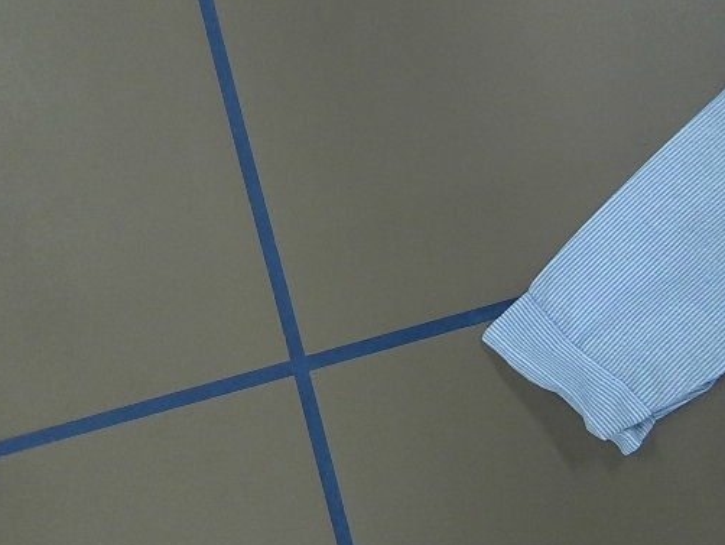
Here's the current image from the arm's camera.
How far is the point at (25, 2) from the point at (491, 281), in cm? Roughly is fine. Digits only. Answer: 38
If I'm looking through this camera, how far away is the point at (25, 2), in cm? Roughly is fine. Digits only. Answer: 48
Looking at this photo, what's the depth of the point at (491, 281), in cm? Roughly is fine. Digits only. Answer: 43
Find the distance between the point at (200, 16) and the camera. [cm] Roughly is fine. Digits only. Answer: 47
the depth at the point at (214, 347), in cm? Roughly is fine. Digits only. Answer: 44
